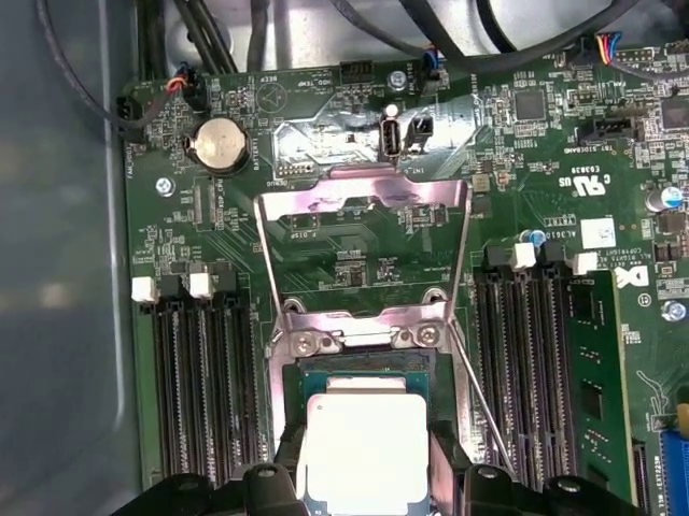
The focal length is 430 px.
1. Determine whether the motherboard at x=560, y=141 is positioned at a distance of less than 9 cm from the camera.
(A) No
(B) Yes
A
